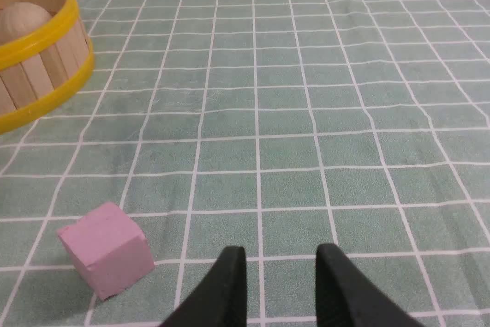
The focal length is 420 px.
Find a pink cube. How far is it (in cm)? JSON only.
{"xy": [103, 239], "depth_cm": 19.7}
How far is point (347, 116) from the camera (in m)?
0.33
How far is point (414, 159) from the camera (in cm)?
28.7
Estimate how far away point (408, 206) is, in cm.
25.7
